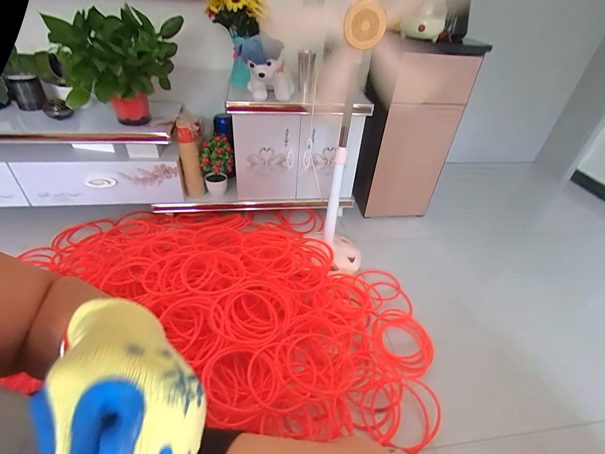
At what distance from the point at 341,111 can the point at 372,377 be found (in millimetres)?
886

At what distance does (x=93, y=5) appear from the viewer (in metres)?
1.11

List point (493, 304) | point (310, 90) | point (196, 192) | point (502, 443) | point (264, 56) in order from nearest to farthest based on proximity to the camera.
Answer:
1. point (502, 443)
2. point (264, 56)
3. point (310, 90)
4. point (196, 192)
5. point (493, 304)

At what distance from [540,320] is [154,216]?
2.00 metres

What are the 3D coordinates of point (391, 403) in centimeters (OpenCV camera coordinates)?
(23.4, 46.4, 82.7)

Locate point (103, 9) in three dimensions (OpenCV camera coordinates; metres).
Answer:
(-0.674, -0.733, 1.116)

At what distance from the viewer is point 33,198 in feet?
4.18

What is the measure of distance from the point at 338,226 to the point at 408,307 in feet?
1.74

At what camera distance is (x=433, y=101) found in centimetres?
117.4

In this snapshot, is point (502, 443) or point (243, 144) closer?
point (502, 443)

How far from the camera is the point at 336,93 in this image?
112.4cm

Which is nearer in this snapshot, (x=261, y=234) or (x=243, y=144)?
(x=261, y=234)

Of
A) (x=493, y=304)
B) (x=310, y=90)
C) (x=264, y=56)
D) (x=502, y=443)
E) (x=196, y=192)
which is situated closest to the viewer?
(x=502, y=443)

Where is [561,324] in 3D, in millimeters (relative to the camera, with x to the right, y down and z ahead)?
(1335, 506, 1644)

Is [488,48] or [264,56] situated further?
[488,48]

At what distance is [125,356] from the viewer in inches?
7.26

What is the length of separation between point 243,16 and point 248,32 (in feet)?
0.16

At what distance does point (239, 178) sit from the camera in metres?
1.35

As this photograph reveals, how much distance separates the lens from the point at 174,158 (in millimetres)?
1259

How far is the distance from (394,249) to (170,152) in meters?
1.03

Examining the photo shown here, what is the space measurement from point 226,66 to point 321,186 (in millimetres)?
571

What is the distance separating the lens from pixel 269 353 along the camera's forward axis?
800mm

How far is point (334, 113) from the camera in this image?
122.4 centimetres
